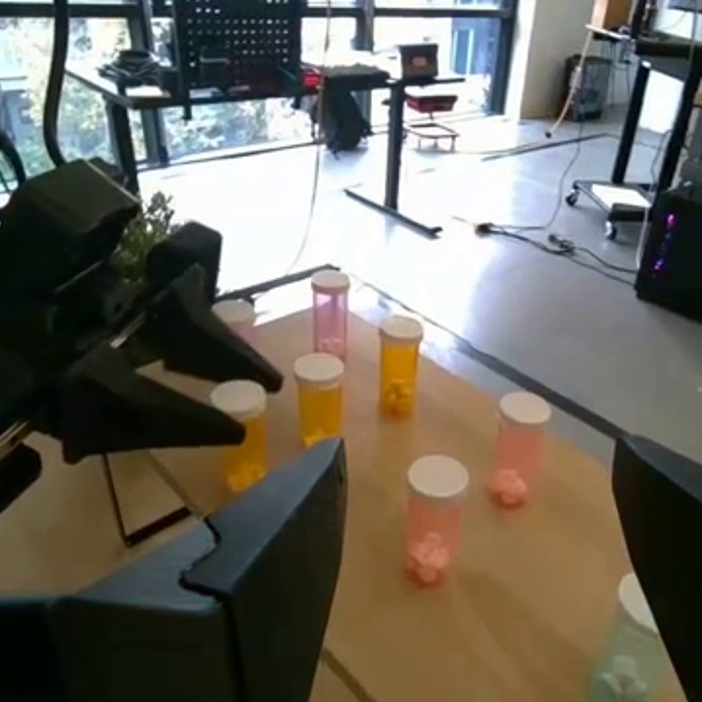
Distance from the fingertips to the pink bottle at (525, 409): 21.3 centimeters.
